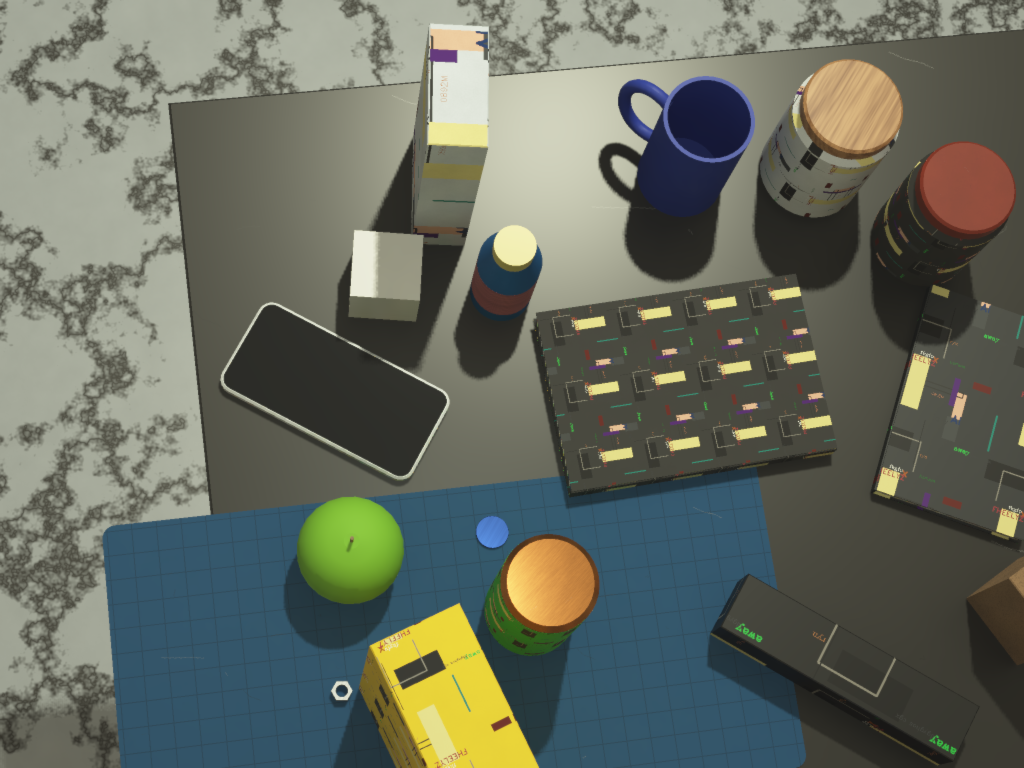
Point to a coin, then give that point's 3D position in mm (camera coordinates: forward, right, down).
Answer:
(492, 532), at (1364, -14, 108)

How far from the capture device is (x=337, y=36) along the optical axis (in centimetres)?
245.5

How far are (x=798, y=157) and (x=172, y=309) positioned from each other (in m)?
1.146

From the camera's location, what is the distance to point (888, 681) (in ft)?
4.363

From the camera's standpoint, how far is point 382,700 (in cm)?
119.0

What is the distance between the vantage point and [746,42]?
8.255 feet

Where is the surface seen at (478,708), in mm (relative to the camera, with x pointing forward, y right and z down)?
(1113, -20, 192)

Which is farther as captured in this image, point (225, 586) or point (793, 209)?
point (793, 209)

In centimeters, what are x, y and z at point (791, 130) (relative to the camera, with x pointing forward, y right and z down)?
(137.0, 20.3, -18.4)

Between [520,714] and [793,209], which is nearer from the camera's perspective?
[520,714]

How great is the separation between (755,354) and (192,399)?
1.065 metres

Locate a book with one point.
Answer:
(960, 417)

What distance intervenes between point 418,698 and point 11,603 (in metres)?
1.229

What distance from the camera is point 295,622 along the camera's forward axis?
1334mm

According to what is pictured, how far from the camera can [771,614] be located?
1.334m

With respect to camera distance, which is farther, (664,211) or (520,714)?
(664,211)

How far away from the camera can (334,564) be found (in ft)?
4.208

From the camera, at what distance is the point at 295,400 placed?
137.0 cm

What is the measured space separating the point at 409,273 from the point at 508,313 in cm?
8.4
